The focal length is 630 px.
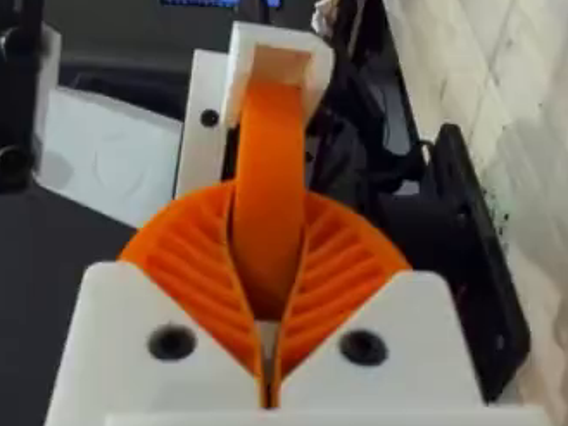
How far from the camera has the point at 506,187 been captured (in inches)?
15.95

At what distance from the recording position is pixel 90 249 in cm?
241.6

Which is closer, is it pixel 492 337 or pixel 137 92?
pixel 137 92

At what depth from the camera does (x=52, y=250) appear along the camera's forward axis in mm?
2373

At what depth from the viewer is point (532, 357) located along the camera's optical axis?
363 millimetres

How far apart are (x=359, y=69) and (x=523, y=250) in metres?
1.18

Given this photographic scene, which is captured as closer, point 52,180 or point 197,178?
point 197,178

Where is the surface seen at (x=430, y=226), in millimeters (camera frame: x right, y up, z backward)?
(97, -9, -430)

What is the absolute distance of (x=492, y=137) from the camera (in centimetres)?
43.0

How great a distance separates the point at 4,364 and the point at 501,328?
6.496 feet

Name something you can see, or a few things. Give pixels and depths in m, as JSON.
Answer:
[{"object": "holder", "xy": [211, 88], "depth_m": 0.259}]

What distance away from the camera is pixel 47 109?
31.8 cm

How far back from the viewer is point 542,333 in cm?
35.3

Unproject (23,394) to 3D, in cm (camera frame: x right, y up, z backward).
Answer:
(-81.1, -56.3, -196.0)

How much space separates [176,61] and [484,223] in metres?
3.17

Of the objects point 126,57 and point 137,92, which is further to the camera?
point 126,57

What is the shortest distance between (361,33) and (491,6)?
1.02m

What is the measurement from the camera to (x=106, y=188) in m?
0.31
